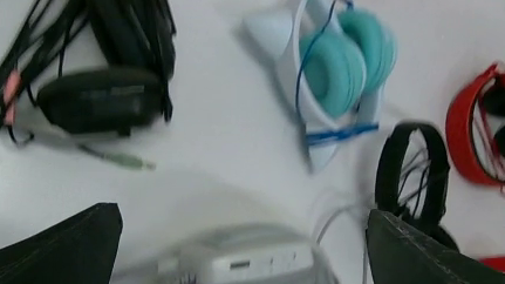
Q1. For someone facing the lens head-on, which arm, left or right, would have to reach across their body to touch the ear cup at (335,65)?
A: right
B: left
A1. A

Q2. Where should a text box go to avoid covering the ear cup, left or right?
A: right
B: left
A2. B

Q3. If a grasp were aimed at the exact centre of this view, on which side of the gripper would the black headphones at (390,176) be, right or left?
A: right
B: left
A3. A

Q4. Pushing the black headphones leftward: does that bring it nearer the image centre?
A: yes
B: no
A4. A

